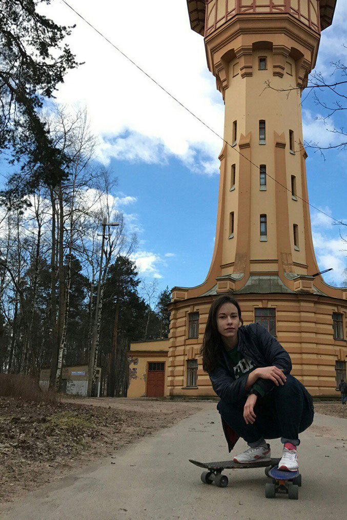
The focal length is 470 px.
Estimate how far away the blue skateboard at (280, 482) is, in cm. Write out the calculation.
Edge pixels: (265, 484), (301, 484)
Actual size: about 24.1 cm
Apparent size = 301 - 265 = 36 px
Distance from the camera = focal length * actual size / apparent size = 470 * 24.1 / 36 = 314.6 cm
